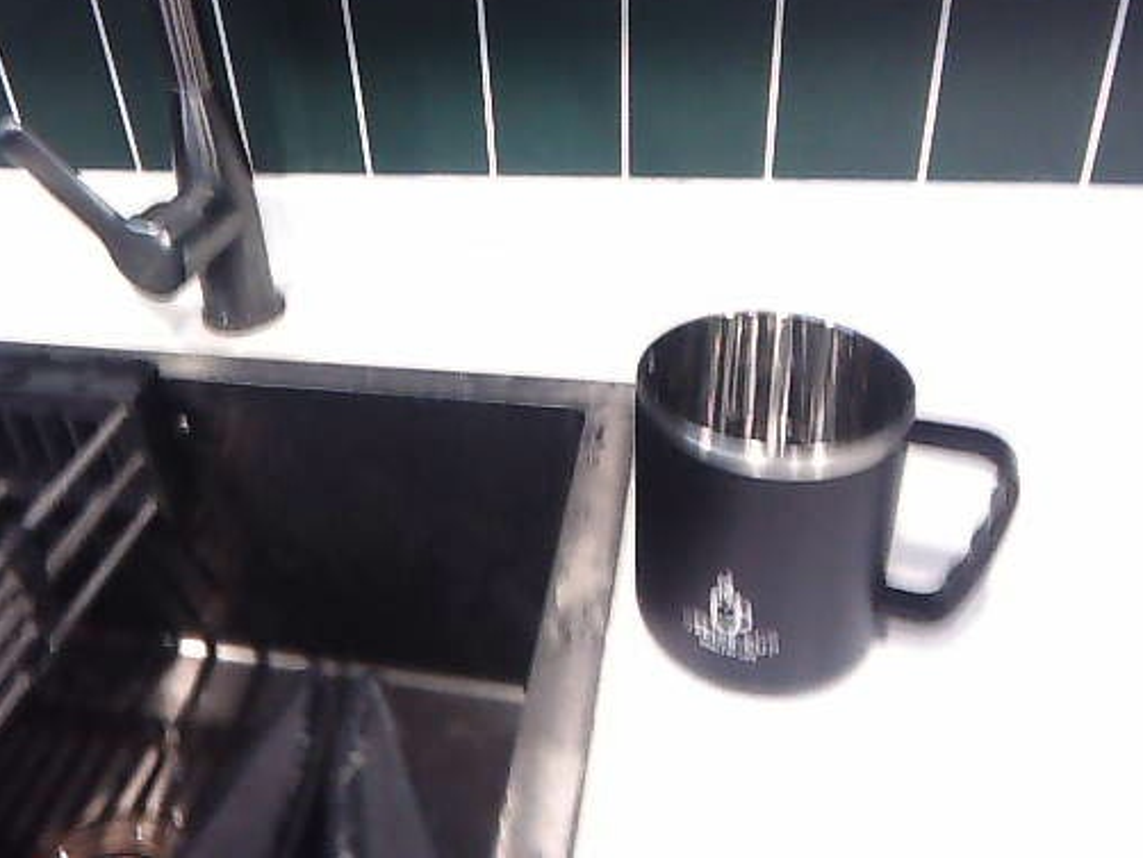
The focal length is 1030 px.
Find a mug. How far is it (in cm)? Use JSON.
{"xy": [775, 495], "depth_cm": 30.1}
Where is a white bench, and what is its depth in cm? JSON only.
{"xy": [980, 722], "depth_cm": 33.8}
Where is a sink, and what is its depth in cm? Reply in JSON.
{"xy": [365, 517], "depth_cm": 55.6}
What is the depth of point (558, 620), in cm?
38.5
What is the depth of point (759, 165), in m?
0.567
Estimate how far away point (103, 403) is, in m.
0.534
